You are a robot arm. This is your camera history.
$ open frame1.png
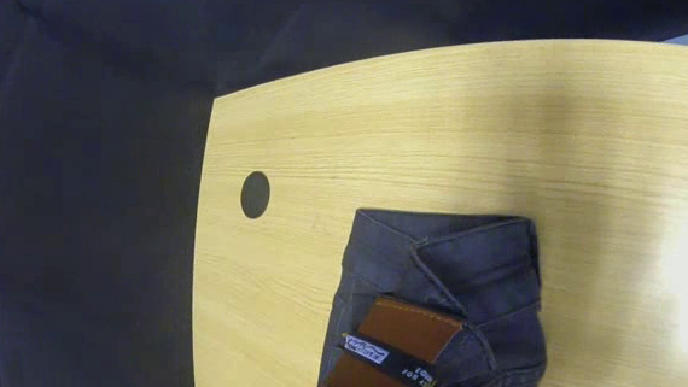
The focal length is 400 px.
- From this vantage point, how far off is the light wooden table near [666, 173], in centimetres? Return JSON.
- {"result_cm": 16.5}
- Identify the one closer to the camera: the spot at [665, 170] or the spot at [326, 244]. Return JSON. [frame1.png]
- {"result": "spot at [665, 170]"}
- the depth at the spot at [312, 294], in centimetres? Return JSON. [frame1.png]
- {"result_cm": 33.4}
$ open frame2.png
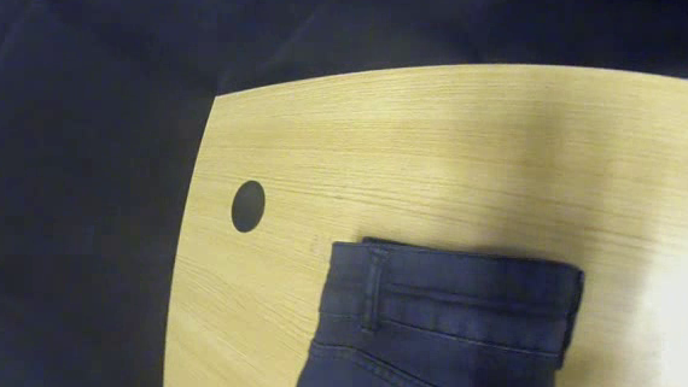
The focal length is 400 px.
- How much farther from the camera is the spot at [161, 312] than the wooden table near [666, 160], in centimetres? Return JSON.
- {"result_cm": 27.2}
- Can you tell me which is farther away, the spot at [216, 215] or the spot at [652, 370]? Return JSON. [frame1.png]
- {"result": "spot at [216, 215]"}
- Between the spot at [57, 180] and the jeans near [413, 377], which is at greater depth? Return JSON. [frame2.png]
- {"result": "spot at [57, 180]"}
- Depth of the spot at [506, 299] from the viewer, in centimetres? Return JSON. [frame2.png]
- {"result_cm": 19.3}
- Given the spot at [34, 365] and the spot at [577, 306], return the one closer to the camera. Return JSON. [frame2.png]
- {"result": "spot at [577, 306]"}
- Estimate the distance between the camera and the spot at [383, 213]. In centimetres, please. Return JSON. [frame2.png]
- {"result_cm": 26.7}
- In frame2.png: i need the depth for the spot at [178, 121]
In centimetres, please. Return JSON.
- {"result_cm": 42.7}
